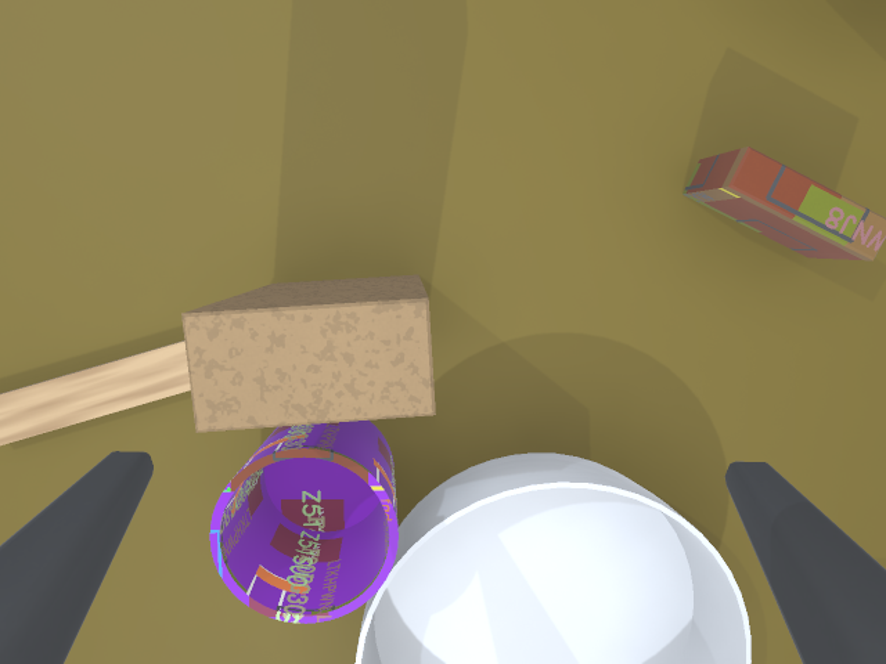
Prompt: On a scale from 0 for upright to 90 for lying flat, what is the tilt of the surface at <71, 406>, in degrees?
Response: 90°

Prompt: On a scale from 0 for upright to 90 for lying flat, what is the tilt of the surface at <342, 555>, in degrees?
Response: 2°

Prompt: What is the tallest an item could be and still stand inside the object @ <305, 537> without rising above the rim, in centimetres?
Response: 5.2 cm

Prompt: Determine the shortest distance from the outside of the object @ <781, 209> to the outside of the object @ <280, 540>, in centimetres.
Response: 15.0 cm

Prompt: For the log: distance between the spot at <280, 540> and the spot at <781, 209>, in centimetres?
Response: 21.3 cm

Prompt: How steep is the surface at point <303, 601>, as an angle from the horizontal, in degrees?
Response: 88°

